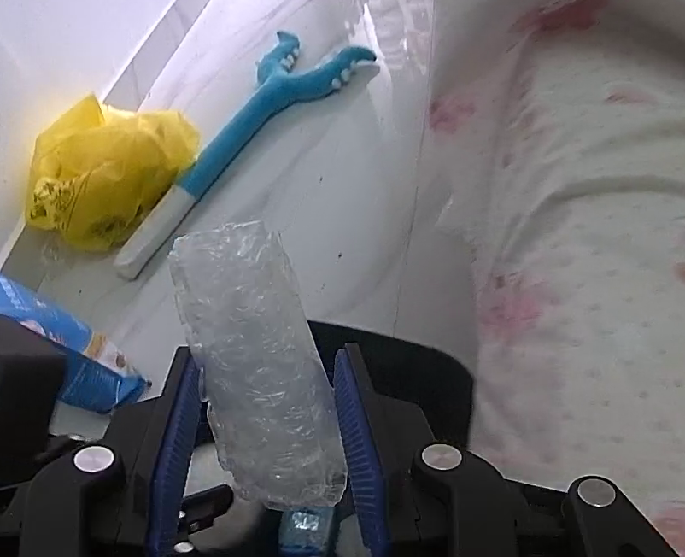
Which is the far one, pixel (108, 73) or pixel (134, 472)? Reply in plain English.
Between pixel (108, 73) and pixel (134, 472), the more distant from the lens is pixel (108, 73).

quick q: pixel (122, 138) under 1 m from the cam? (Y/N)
Y

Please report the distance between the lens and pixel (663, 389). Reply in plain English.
In camera coordinates, pixel (663, 389) has a depth of 0.148 m.

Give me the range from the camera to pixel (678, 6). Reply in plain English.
From where the picture was taken, pixel (678, 6) is about 0.188 m away.

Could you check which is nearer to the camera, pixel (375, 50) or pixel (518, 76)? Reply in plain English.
For pixel (375, 50) versus pixel (518, 76), closer to the camera is pixel (518, 76).

